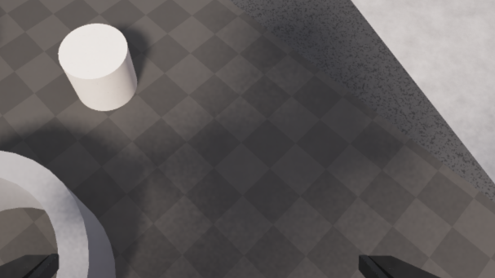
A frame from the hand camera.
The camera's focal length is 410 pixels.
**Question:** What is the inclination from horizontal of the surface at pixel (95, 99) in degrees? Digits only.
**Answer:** 90

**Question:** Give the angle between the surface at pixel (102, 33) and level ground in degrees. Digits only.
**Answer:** 0

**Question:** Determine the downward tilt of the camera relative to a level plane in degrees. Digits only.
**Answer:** 65

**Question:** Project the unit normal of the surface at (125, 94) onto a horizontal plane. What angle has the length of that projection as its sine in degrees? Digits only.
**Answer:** 90

